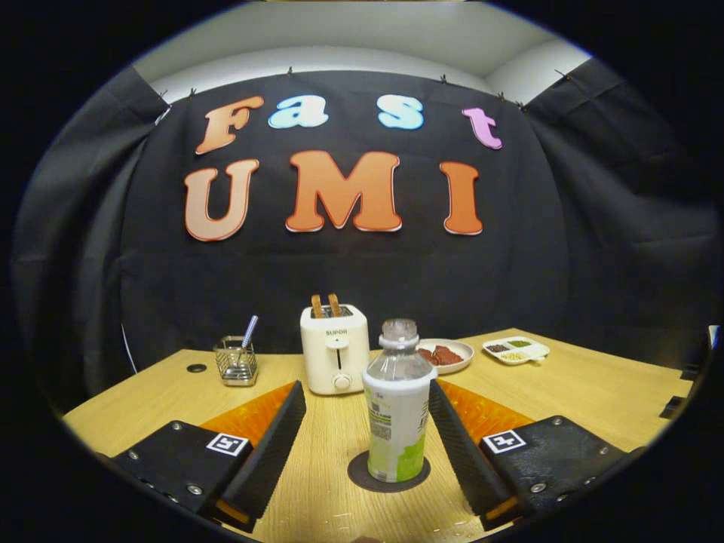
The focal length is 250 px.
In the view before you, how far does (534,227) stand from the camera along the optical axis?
798 millimetres

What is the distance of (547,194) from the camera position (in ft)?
2.715

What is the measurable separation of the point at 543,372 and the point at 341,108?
42.38 inches

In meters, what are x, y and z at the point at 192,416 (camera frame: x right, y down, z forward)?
(-0.273, 0.259, 0.253)

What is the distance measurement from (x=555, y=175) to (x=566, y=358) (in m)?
1.020

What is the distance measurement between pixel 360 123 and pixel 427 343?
822 millimetres

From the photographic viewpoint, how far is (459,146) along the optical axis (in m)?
0.760

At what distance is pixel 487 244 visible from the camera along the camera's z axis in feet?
2.454

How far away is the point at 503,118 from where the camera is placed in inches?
33.68

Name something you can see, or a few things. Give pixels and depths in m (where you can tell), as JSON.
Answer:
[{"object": "dark coaster", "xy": [362, 473]}, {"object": "desk", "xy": [581, 388]}, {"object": "bottle", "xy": [398, 411]}, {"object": "toaster", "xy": [333, 354], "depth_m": 0.365}]

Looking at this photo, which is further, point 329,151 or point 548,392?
point 329,151

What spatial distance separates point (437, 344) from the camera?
0.569 metres

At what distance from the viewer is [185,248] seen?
61.9 centimetres

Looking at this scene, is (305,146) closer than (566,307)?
Yes

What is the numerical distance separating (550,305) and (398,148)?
90.7 centimetres

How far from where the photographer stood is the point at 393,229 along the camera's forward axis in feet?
2.239

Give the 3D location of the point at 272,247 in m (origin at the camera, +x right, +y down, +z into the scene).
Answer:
(-0.243, -0.076, 0.642)

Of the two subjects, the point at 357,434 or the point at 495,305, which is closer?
the point at 357,434
